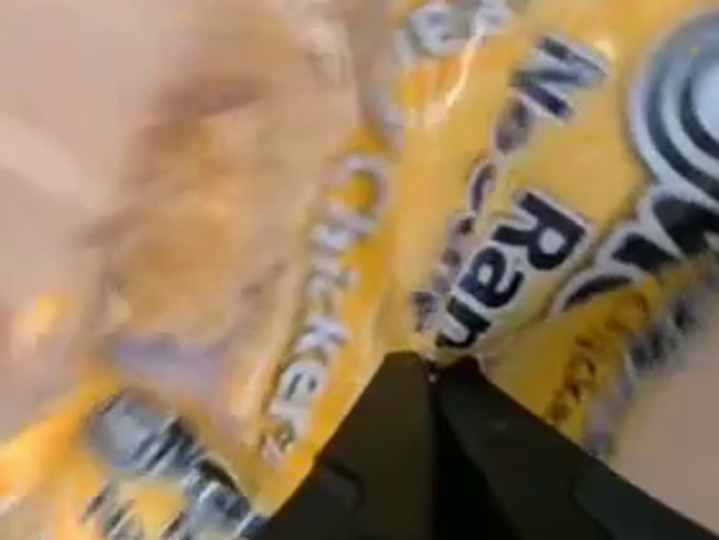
1. Depth ordering question: point column 507, row 129 in front of point column 3, row 410 relative to the camera? (yes/no)
yes
2. What's the z-distance of point column 78, row 487 from the camera?
0.169 metres
3. How far is it from point column 78, row 487 over to point column 543, row 287?
0.111 metres
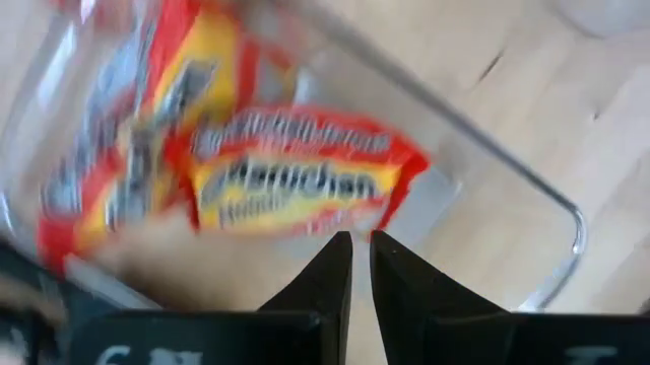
4. What's the z-distance of point column 563, row 79 from the camera?
0.233 metres
5. How far is it from point column 313, row 38 over to point column 447, row 256?
0.194 metres
